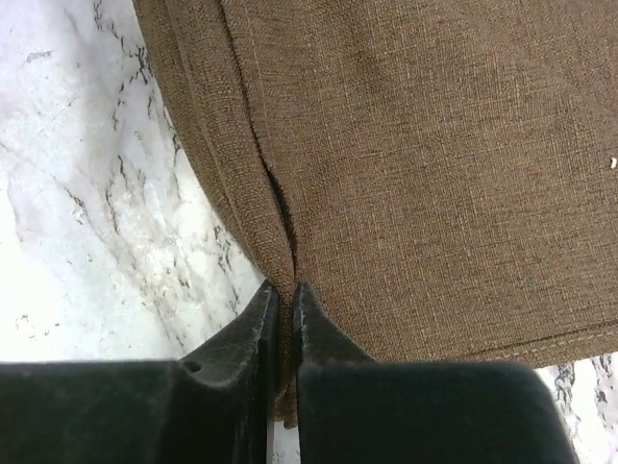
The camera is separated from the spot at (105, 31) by 159 mm.
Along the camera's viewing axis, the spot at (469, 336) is 151 mm out.
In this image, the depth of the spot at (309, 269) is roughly 150 mm.
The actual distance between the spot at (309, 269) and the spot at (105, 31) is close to 122 mm.
